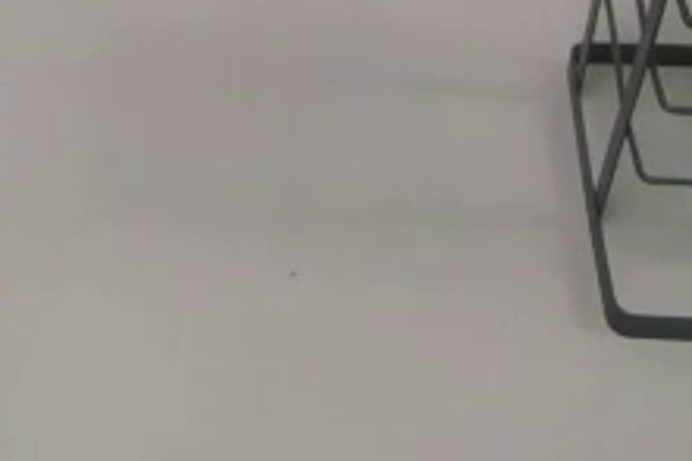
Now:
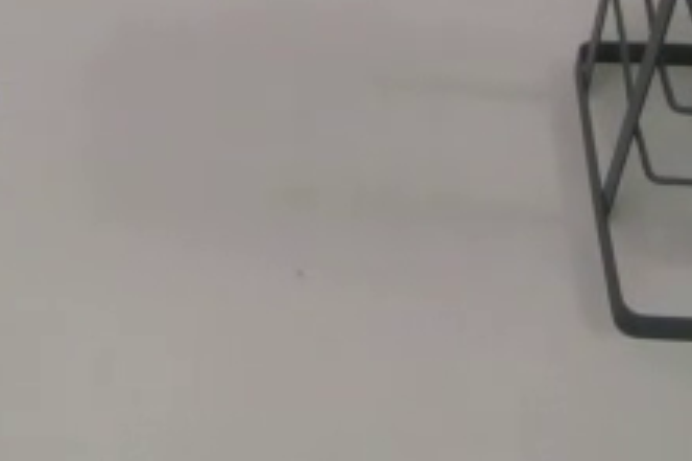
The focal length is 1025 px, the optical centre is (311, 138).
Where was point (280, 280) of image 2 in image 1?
[275, 281]
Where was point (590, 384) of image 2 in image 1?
[584, 383]
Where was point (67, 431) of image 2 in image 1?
[62, 432]
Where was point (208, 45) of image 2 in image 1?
[202, 47]
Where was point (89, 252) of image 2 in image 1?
[84, 254]
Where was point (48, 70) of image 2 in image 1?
[42, 73]
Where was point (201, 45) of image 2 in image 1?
[196, 47]
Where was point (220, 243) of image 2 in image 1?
[215, 244]
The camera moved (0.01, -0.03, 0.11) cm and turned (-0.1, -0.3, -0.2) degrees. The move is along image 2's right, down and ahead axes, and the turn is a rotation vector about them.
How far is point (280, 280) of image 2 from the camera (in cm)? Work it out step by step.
Same point in image 1: (275, 281)
Lens distortion: small
Corrected for the turn = (275, 281) rotated by (0.1, 0.3, 0.2) degrees = (280, 279)
Shift in y = 279 − 280 = -1 px, too small to triangulate
Estimated depth ≈ 36.6 cm
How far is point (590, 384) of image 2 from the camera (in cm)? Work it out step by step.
Same point in image 1: (584, 383)
Lens distortion: small
Corrected for the turn = (584, 383) rotated by (0.1, 0.3, 0.2) degrees = (589, 382)
Shift in y = 382 − 384 = -2 px, too small to triangulate
Estimated depth ≈ 33.2 cm
